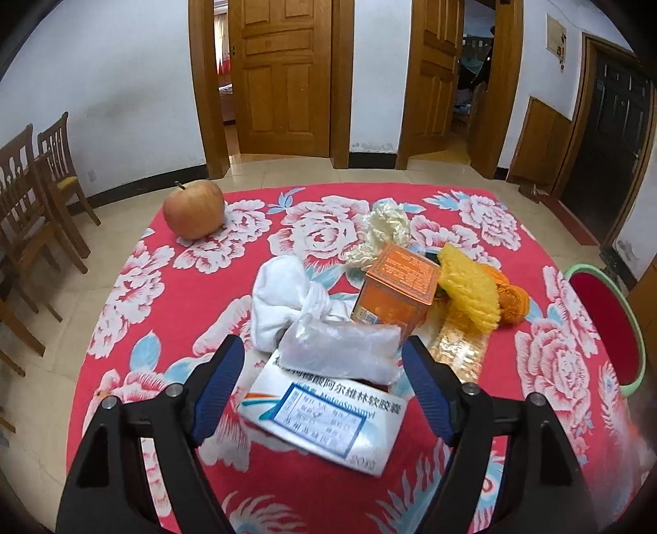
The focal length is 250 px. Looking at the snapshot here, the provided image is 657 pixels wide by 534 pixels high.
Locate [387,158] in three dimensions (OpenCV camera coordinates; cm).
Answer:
(43.6, -80.4, 163.1)

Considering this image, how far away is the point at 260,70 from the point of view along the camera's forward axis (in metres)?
1.361

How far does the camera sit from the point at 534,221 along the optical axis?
135.0 centimetres

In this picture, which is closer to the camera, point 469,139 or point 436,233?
point 436,233

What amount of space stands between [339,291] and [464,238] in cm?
17.3

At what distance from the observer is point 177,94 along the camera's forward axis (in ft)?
3.560

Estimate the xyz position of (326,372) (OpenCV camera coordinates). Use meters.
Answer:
(0.001, 0.056, 0.134)

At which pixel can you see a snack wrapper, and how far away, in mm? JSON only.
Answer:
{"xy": [462, 348], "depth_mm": 148}

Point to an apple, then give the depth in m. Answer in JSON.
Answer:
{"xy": [194, 209], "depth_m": 0.225}

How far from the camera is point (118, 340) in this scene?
164mm

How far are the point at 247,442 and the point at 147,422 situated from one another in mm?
89

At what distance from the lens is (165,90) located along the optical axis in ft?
3.411

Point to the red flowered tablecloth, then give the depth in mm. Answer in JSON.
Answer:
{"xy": [136, 312], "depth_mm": 187}

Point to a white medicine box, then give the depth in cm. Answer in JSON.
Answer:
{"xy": [324, 414], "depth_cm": 12.3}

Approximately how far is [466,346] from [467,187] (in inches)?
73.21

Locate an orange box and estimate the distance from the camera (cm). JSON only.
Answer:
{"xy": [396, 288], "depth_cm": 14.6}

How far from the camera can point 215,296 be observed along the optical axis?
20.4cm

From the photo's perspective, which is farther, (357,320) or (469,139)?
(469,139)

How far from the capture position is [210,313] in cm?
19.1

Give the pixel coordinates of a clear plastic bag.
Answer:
[341,353]

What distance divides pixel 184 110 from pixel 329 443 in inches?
70.65

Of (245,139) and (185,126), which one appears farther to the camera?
(245,139)

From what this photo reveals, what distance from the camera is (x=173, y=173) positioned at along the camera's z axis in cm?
148.6
